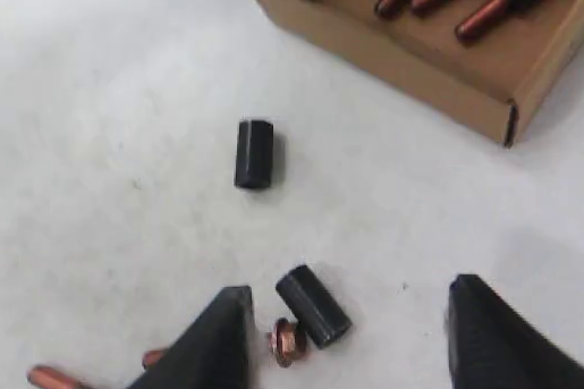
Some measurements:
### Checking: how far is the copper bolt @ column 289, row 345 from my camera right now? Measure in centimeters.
Somewhere near 24.0 centimetres.

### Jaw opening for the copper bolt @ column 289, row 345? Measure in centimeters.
roughly 1.6 centimetres

